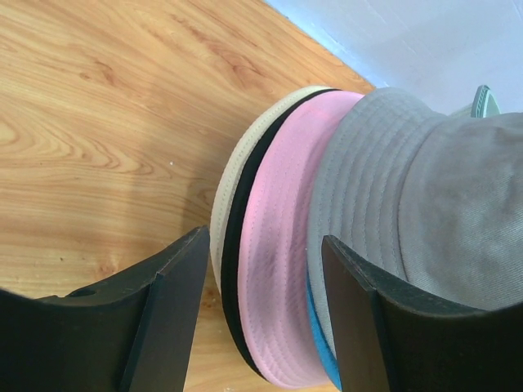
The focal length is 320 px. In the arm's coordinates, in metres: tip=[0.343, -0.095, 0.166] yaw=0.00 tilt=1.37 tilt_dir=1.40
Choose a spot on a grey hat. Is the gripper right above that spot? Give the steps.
Grey hat: pixel (418, 187)
Going straight down, the gripper lands at: (148, 282)
Error right in the picture ~ 0.068 m
Error up in the picture ~ 0.032 m
Picture right, in the arm's axes = (cos(yaw), sin(yaw)) = (cos(0.00), sin(0.00)) = (1.000, 0.000)
Picture up, in the arm's axes = (-sin(yaw), cos(yaw)) = (0.000, 1.000)
Move = error right * picture right + error up * picture up = 0.068 * (1.000, 0.000) + 0.032 * (0.000, 1.000) = (0.068, 0.032) m
Target = tip + move = (0.343, -0.095) + (0.068, 0.032) = (0.411, -0.063) m
Length of the move = sqrt(0.068**2 + 0.032**2) = 0.075 m
Lined up (within 0.02 m)? 0.075 >= 0.02, so no
